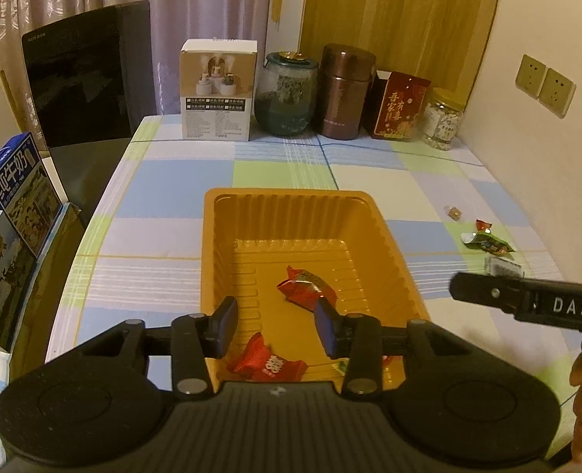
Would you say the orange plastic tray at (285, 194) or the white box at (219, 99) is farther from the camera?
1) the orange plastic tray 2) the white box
2
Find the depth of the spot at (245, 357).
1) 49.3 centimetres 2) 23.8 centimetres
2
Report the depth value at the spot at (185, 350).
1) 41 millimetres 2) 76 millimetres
2
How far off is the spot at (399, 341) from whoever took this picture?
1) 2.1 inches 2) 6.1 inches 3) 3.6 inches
3
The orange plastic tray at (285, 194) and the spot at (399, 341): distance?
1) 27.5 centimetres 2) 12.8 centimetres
1
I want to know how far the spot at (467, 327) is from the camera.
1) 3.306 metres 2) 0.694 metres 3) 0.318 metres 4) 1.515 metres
3
